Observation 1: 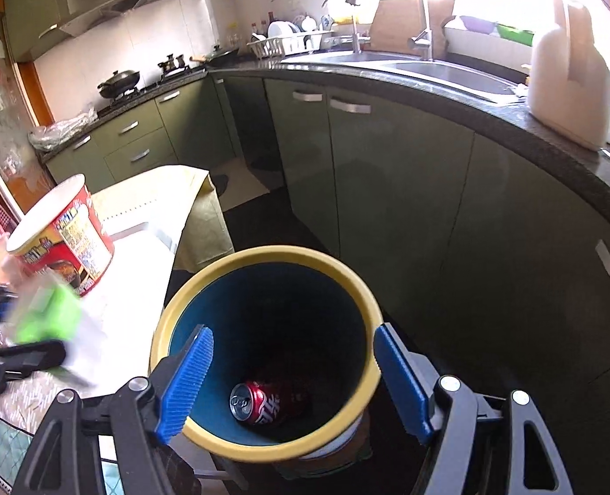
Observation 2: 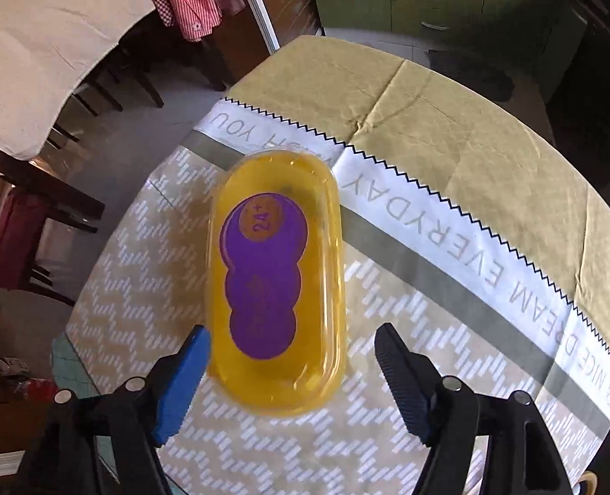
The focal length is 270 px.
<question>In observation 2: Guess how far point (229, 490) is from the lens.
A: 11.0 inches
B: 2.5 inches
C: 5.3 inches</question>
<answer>C: 5.3 inches</answer>
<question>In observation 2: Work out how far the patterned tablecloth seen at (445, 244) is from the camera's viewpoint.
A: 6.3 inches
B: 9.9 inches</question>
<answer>A: 6.3 inches</answer>
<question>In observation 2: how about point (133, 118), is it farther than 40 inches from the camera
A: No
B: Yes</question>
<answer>B: Yes</answer>
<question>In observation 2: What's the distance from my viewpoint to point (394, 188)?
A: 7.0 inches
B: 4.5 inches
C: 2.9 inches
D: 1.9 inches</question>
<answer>A: 7.0 inches</answer>
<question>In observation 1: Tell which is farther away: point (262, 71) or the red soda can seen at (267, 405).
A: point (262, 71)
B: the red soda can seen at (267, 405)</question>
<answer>A: point (262, 71)</answer>
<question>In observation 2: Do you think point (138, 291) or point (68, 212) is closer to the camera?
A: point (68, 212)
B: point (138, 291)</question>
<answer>B: point (138, 291)</answer>
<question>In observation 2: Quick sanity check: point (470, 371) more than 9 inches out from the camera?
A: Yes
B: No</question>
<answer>B: No</answer>
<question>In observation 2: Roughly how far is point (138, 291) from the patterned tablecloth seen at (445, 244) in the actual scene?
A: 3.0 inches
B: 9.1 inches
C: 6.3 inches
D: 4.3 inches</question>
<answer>B: 9.1 inches</answer>
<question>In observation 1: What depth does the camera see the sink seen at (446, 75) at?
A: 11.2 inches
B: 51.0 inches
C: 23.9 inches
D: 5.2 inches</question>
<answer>C: 23.9 inches</answer>
